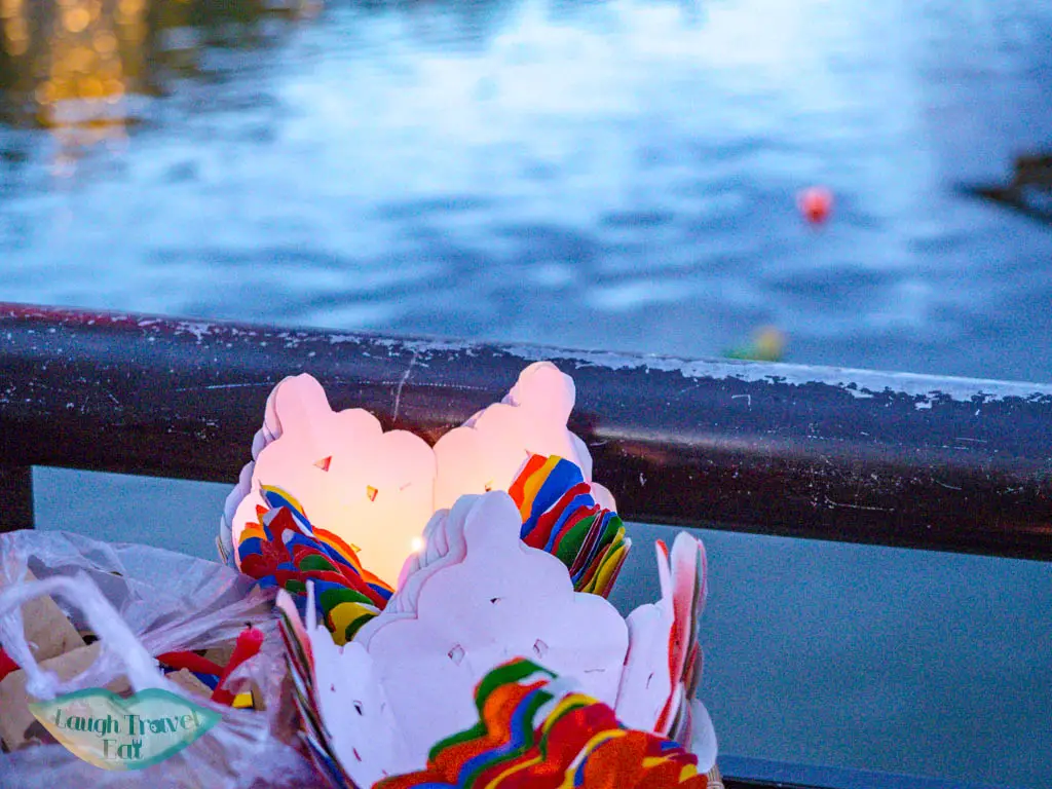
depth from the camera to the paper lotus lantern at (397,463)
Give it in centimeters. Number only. 81.2
